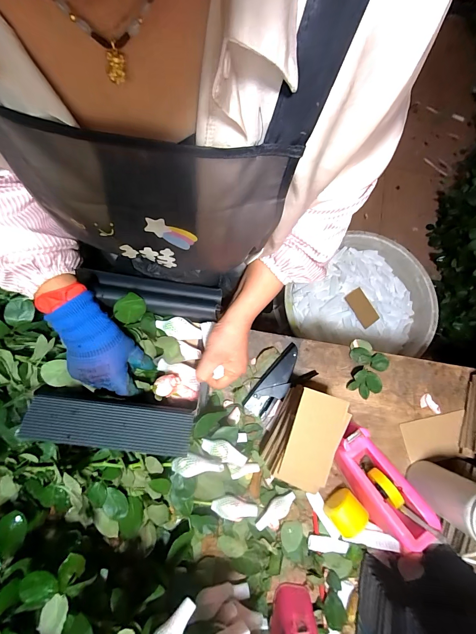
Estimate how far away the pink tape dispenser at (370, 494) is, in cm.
49.3
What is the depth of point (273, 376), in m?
0.550
